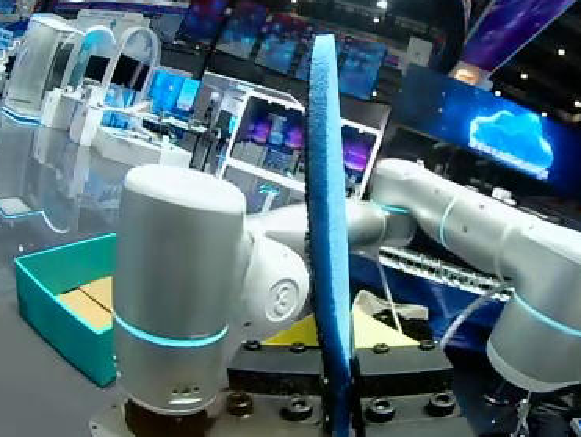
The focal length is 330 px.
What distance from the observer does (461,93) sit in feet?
6.478

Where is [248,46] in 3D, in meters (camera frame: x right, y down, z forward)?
(-1.040, -3.625, 6.406)

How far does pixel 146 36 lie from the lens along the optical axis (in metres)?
4.950

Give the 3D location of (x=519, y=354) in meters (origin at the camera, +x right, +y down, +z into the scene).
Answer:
(0.233, 0.154, 0.270)

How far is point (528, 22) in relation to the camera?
3252 mm

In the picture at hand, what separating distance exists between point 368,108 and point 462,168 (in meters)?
4.172

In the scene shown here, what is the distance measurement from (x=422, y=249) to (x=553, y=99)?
6262mm

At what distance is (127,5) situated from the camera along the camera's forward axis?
21.536ft

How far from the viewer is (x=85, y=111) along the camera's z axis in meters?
4.706

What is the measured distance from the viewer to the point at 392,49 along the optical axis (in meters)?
5.962

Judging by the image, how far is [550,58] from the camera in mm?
4356

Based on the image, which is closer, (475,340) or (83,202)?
(475,340)

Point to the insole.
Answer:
[324,285]

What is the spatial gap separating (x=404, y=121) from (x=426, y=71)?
406 millimetres

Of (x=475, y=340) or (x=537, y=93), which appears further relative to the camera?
(x=537, y=93)

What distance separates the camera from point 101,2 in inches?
260.29

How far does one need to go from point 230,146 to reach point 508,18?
5.417m

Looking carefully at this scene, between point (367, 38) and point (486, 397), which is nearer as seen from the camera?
point (486, 397)
